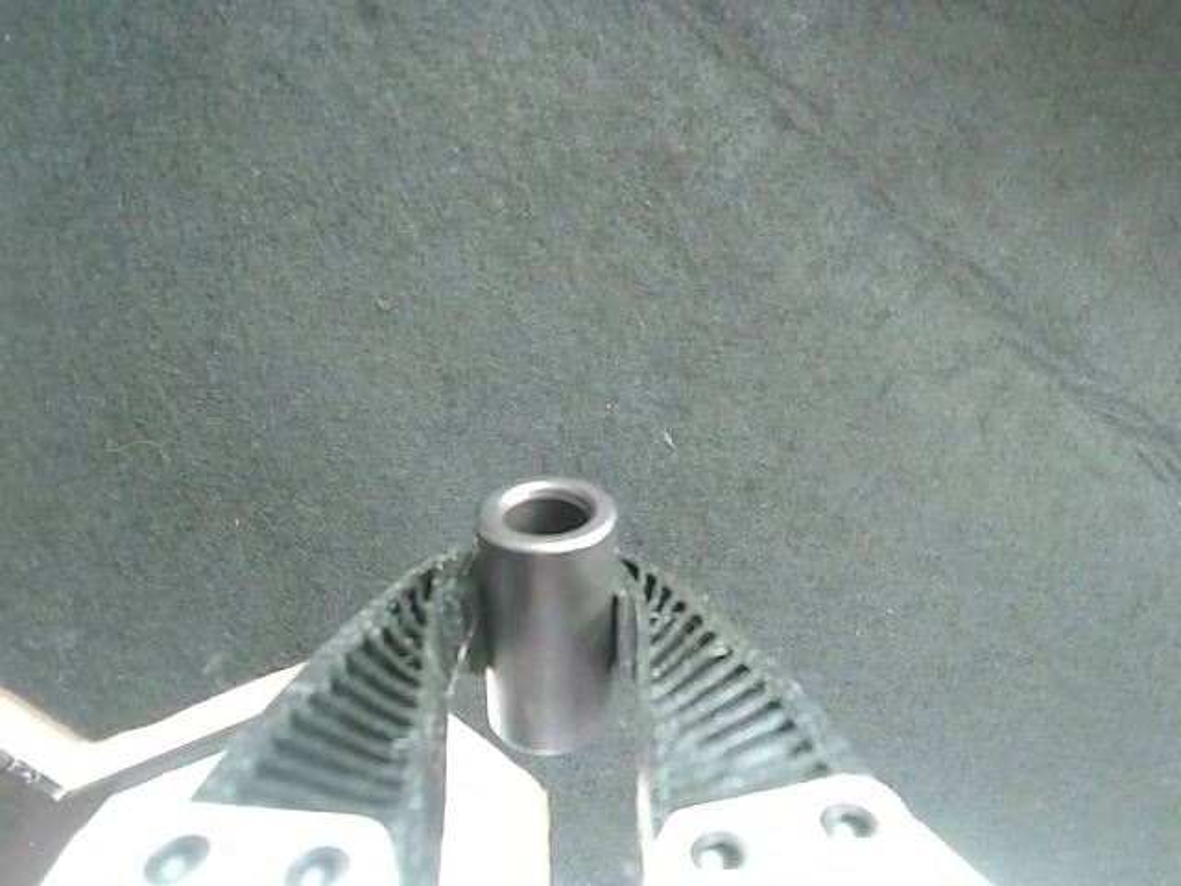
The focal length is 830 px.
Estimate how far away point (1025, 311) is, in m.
0.279
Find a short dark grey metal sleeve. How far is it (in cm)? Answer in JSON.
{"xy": [547, 562], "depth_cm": 11.2}
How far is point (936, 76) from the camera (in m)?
0.271
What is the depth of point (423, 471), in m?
0.236
